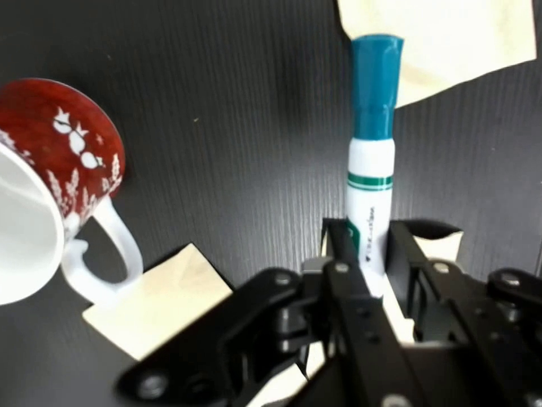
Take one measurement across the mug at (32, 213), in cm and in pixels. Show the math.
Actual size ≈ 11.7 cm
Edge pixels: (29, 78), (34, 292)
Apparent size = √((34 − 29)² + (292 − 78)²) = 214 px
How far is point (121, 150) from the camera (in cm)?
25.4
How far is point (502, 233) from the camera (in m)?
0.313
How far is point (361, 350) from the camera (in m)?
0.085
